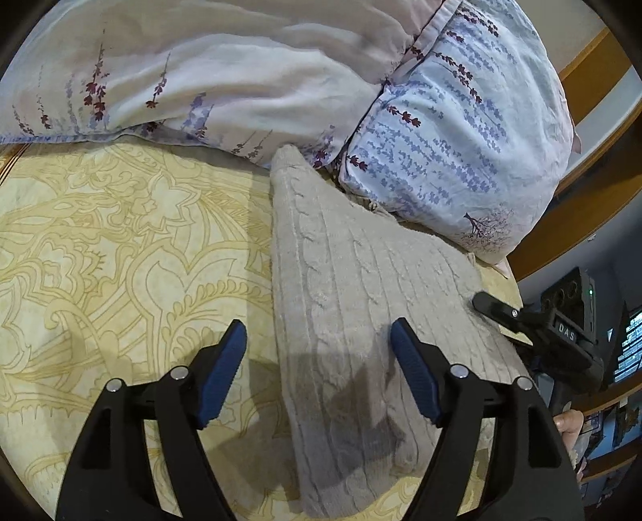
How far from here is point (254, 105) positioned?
146 millimetres

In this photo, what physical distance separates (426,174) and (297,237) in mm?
156

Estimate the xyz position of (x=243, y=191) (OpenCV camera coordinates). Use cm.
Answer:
(-5.9, -5.4, 17.8)

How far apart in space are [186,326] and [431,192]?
0.242 m

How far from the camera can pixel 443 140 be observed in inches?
7.77

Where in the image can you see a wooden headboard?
(590,79)

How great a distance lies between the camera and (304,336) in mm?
113

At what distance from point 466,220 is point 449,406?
0.859 ft

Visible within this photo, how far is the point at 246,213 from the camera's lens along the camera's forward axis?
0.561ft

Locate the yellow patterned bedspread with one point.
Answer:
(120, 260)

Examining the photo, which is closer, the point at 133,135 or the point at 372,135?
the point at 133,135

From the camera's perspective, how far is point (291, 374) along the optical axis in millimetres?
107

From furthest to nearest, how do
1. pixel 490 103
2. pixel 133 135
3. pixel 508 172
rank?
pixel 508 172 > pixel 490 103 > pixel 133 135

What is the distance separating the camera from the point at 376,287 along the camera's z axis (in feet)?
0.469

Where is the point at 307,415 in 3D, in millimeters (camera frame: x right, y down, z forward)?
(-5, 69, 94)

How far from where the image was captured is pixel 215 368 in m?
0.077

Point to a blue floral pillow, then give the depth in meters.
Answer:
[454,132], 0.189 meters

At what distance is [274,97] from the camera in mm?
148

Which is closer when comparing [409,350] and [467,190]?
[409,350]

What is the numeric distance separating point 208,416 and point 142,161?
176mm

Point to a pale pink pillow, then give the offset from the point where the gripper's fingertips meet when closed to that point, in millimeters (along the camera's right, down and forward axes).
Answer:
[201,67], offset (-80, -166, -17)

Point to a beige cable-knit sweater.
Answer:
(361, 305)
